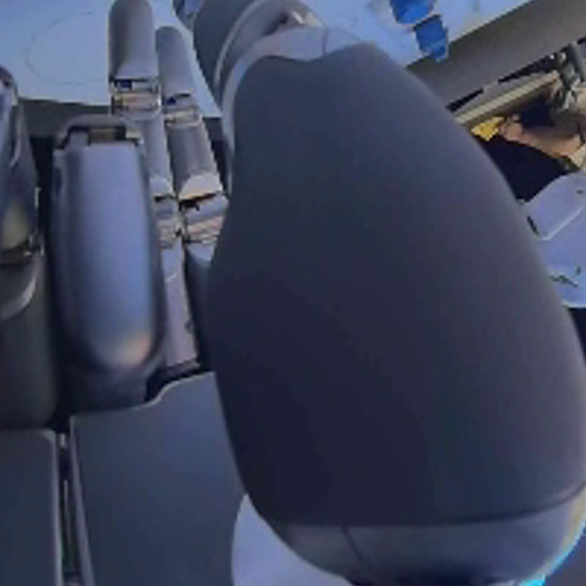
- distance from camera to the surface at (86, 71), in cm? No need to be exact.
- About 18 centimetres.
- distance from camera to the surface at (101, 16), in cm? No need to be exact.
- Close to 14 centimetres.
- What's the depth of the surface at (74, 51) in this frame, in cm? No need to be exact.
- I'd estimate 16 centimetres.
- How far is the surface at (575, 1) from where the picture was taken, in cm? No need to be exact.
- That's 35 centimetres.
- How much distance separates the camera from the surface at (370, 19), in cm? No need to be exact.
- I'd estimate 23 centimetres.
